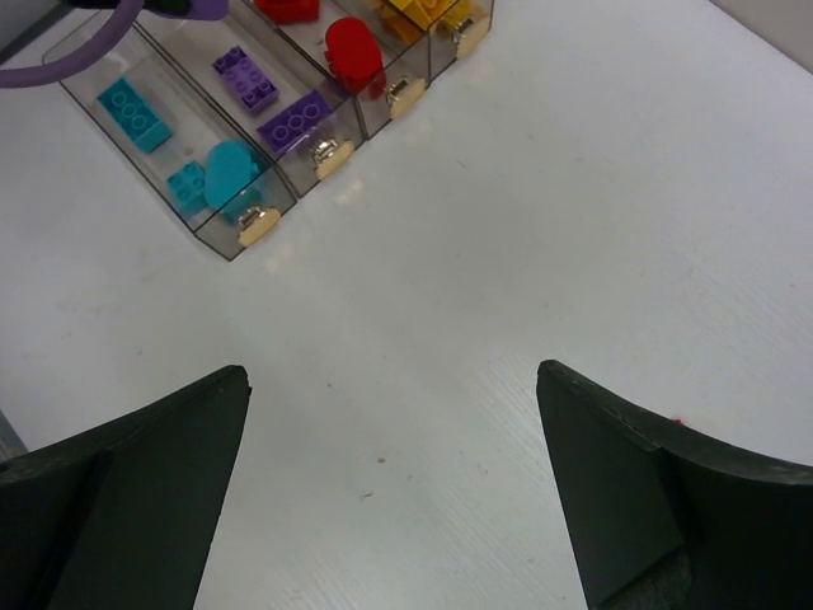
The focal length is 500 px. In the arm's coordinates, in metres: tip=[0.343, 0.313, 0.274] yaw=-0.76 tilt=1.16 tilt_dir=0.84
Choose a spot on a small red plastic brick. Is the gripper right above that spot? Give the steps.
Small red plastic brick: at (353, 51)
Going straight down, the gripper lands at: (422, 423)
Offset right in the image ≈ -0.052 m
Offset up in the image ≈ 0.305 m
Image right, in the arm's axes = (cos(yaw), sin(yaw)) = (cos(-0.76), sin(-0.76)) = (0.725, -0.689)
Image up, in the arm's axes = (-sin(yaw), cos(yaw)) = (0.689, 0.725)
Move = offset right × image right + offset up × image up = -0.052 × (0.725, -0.689) + 0.305 × (0.689, 0.725) = (0.172, 0.257) m
Target = tip + move = (0.343, 0.313) + (0.172, 0.257) = (0.515, 0.570) m
Distance to move = √(0.172² + 0.257²) = 0.309 m
Lined up (within 0.02 m)? 0.309 ≥ 0.02, so no
